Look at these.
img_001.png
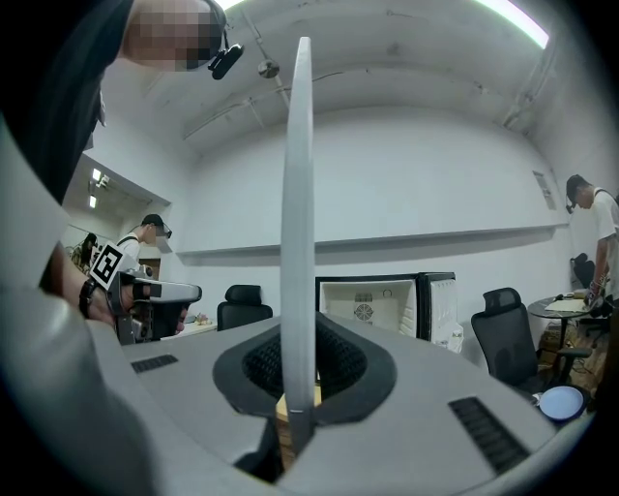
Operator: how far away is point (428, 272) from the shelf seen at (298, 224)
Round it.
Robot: 61 centimetres
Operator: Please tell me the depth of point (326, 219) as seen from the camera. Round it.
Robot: 109 centimetres
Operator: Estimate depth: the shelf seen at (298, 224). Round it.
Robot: 7 centimetres
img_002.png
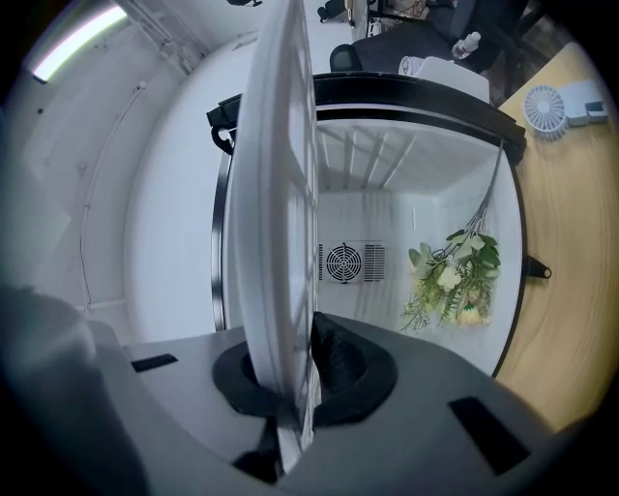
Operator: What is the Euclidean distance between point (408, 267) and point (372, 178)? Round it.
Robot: 23 centimetres
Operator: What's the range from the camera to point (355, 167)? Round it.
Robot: 23 centimetres
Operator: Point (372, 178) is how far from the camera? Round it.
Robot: 27 centimetres
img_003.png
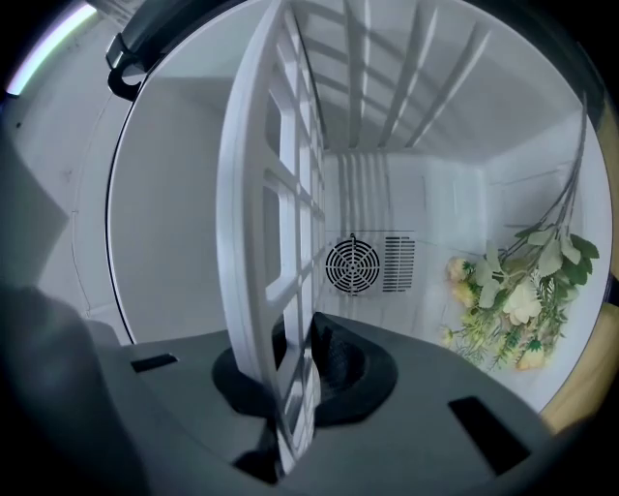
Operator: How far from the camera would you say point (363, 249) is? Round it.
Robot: 20 centimetres
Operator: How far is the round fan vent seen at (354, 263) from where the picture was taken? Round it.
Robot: 20 centimetres
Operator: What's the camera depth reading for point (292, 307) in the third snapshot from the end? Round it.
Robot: 7 centimetres
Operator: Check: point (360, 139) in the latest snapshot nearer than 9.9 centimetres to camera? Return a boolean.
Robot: false
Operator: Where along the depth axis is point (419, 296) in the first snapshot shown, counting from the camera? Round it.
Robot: 45 centimetres
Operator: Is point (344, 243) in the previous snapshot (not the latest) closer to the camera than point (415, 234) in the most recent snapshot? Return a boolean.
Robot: false
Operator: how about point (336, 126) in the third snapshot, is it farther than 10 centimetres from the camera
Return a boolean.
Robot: true
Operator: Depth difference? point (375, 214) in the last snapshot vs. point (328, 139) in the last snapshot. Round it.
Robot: 3 centimetres
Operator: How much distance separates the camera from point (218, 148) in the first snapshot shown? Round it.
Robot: 186 centimetres
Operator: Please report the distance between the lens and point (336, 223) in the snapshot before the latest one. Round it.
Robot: 34 centimetres
